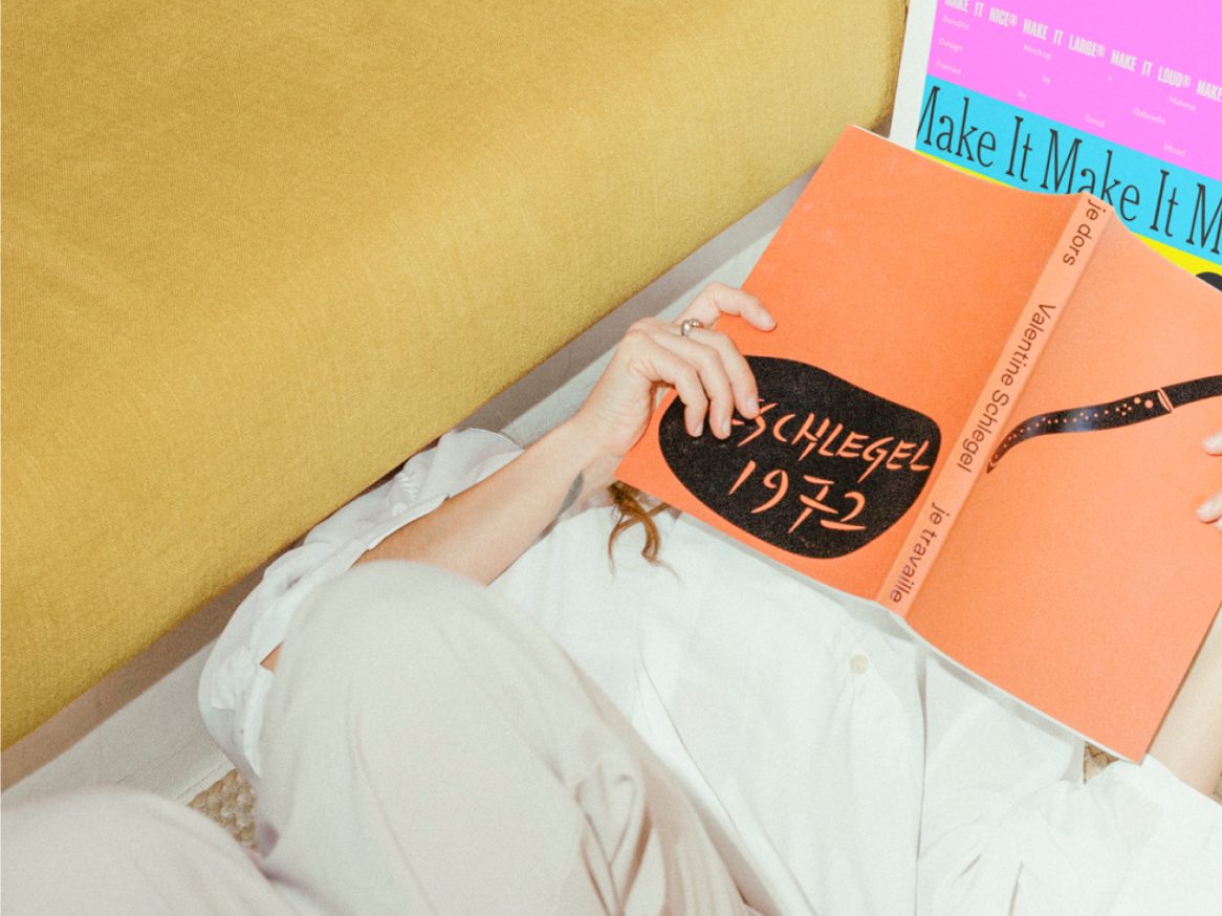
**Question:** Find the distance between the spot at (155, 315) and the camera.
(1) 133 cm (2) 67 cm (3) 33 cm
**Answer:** (1)

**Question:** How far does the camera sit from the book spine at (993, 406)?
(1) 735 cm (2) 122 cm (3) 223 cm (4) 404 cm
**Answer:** (2)

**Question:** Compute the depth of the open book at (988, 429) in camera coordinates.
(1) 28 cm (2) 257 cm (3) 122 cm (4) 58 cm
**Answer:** (3)

